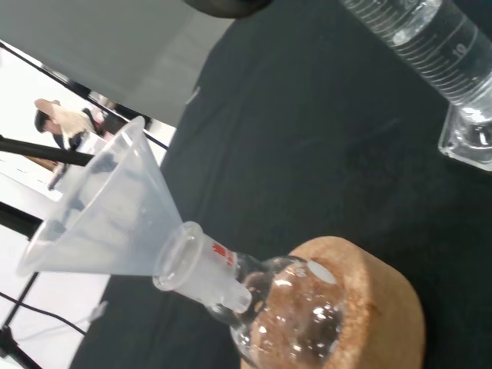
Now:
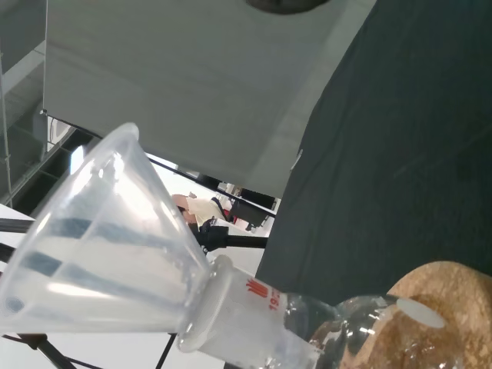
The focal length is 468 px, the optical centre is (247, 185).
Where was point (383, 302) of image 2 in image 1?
[299, 264]
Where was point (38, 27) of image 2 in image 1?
out of view
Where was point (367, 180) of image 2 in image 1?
[268, 142]
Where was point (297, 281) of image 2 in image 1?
[191, 218]
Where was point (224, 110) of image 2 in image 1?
[112, 18]
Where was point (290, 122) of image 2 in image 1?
[181, 46]
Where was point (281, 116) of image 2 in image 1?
[173, 38]
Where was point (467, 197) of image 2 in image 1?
[351, 182]
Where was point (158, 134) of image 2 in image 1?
[33, 30]
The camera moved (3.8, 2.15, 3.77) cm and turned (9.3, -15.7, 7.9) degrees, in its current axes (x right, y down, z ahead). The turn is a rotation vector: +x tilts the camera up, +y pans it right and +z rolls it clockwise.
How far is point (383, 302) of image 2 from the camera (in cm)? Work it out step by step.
Same point in image 1: (299, 264)
Lens distortion: small
Without the rotation = (299, 264) rotated by (-9.3, 15.7, -7.9) degrees = (460, 336)
Disparity in x = 460 - 383 = 77 px
Pixels from centre = 460 - 247 = 213 px
Depth = (focal length * move right - pixels from centre * move ahead) / disparity = (468 * 3.8 - 213 * 3.77) / 77 = (1778.4 - 803.01) / 77 = 975.39 / 77 = 12.7 cm
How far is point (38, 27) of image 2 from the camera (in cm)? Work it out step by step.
Same point in image 1: out of view, so can't triangulate
Estimated depth ~ 446.2 cm
